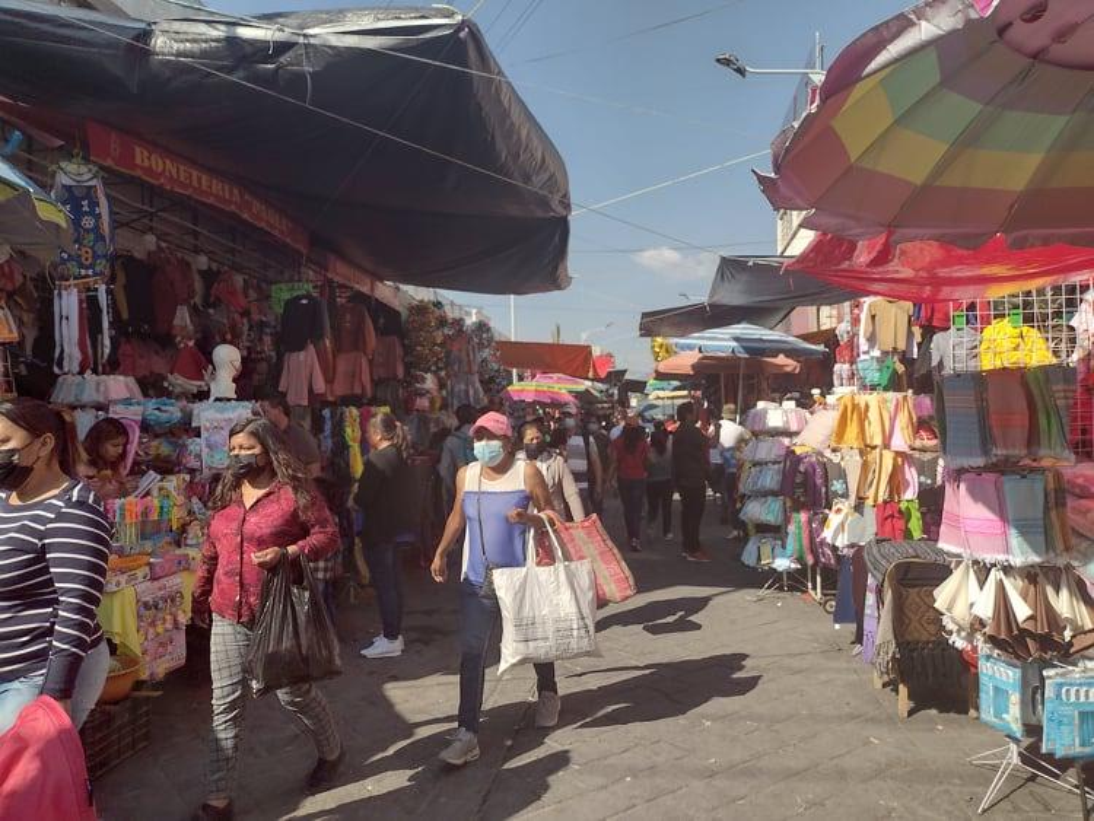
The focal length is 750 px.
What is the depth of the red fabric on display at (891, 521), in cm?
587.5
